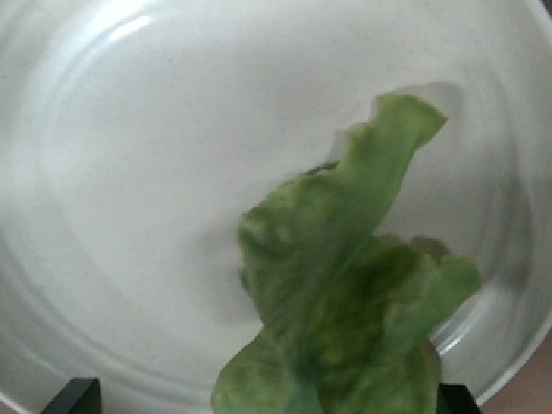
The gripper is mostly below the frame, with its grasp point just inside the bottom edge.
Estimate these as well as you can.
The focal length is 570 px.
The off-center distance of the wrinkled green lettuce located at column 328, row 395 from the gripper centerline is 1.7 cm to the right.
